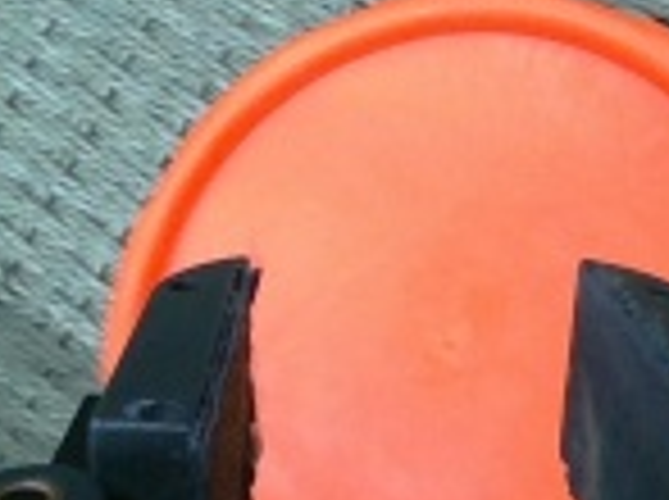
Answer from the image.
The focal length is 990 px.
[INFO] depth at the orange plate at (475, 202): 0.204 metres
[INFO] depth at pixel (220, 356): 0.082 metres
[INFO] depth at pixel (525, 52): 0.203 metres
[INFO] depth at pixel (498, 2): 0.202 metres
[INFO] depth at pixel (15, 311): 0.259 metres
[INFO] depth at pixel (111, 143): 0.257 metres
